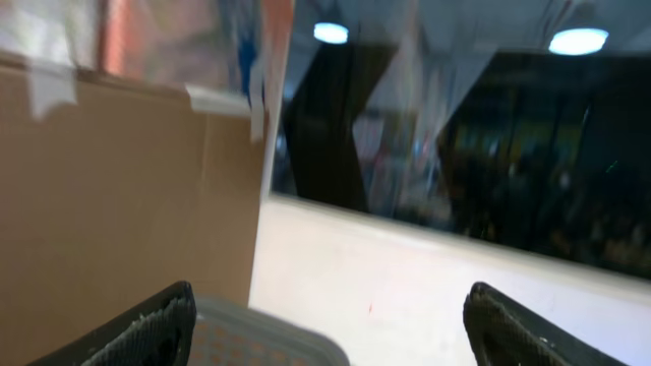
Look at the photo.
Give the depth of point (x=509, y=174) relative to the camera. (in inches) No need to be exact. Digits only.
28
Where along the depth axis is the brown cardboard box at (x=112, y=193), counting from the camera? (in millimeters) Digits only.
518
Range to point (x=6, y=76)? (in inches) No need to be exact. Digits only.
15
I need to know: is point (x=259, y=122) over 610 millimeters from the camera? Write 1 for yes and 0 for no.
1
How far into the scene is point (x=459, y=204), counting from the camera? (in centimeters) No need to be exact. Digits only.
75
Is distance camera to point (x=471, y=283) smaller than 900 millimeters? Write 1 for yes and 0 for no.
1
